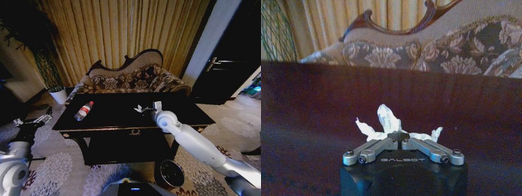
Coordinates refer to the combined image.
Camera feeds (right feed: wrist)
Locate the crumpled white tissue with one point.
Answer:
[385, 122]

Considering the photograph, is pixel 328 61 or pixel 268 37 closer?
pixel 328 61

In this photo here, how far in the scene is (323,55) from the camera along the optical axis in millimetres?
1334

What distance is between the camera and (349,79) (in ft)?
1.442

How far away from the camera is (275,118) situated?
29.9cm

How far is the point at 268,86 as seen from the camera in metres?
0.418

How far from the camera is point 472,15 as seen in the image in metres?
1.283

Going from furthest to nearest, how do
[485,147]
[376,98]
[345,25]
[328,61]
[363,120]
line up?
[345,25], [328,61], [376,98], [363,120], [485,147]

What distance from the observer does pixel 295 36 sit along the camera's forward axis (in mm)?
2364

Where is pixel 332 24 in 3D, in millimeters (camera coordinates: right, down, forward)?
(-789, -1033, 2186)

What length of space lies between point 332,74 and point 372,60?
0.996 meters

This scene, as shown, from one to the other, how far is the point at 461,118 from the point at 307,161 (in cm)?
26.5

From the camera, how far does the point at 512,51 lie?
100.8 centimetres

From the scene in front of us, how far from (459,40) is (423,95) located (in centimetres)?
106.9

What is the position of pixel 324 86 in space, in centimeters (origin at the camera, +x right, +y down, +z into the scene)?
(-16.9, -3.4, 41.2)

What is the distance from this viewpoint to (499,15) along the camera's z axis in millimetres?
1122

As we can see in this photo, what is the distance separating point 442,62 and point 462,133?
43.75 inches

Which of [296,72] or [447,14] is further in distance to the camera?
[447,14]
